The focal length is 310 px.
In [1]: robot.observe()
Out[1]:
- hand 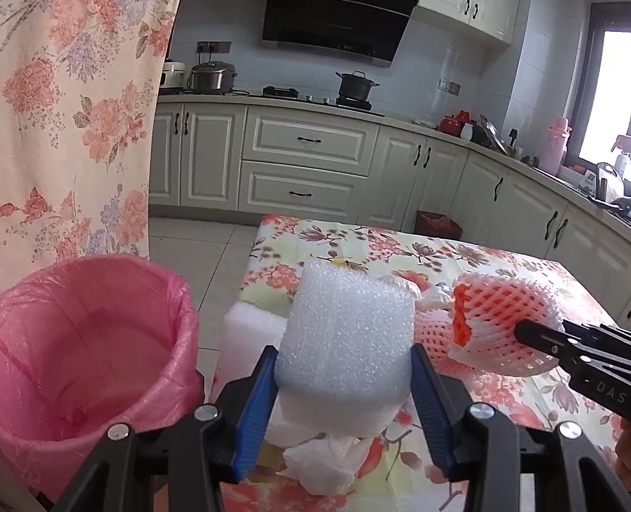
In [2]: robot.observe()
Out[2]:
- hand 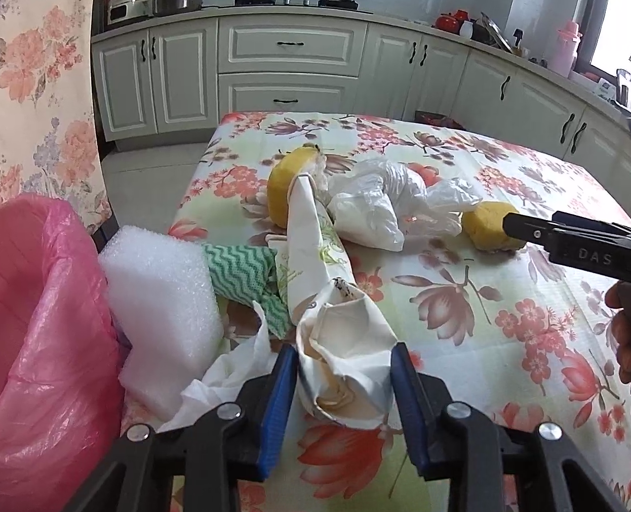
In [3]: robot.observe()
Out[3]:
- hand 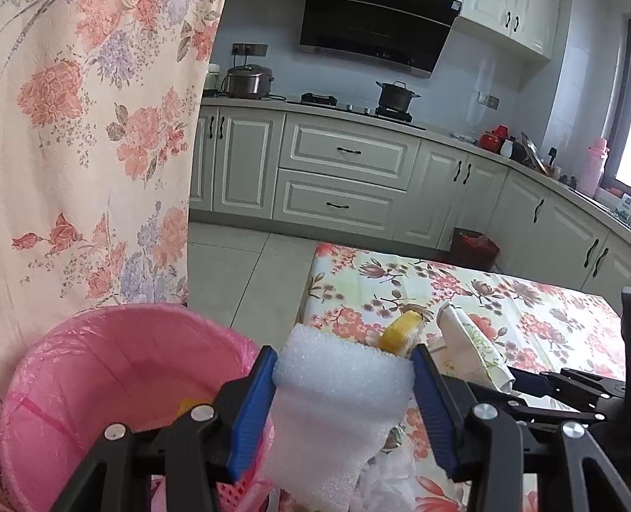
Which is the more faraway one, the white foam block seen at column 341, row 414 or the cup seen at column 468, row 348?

The cup

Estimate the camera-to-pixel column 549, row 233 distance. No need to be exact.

4 feet

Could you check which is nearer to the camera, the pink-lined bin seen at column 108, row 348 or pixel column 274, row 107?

The pink-lined bin seen at column 108, row 348

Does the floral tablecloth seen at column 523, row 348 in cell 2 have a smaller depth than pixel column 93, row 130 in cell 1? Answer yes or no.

Yes

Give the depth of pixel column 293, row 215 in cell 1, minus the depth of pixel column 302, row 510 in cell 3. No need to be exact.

6 feet

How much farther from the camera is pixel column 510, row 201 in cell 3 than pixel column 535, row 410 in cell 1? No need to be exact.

4 feet

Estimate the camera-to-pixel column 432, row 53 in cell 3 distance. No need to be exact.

5 feet

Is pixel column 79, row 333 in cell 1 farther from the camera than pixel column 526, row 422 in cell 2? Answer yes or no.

Yes

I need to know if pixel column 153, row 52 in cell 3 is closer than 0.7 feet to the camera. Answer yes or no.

No

